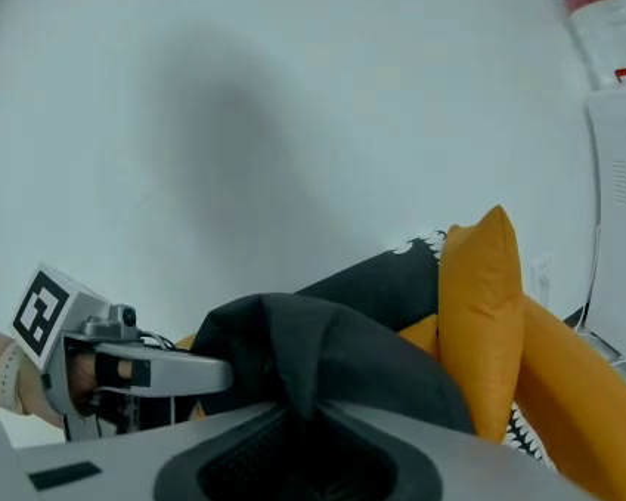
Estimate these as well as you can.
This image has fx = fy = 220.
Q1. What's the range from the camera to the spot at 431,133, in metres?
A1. about 0.412 metres

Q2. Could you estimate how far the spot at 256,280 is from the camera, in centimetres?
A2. about 51.5 centimetres

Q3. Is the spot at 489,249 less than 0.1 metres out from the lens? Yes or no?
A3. no

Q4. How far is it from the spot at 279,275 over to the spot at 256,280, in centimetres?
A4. about 5.9 centimetres

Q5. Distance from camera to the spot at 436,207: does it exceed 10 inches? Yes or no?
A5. yes

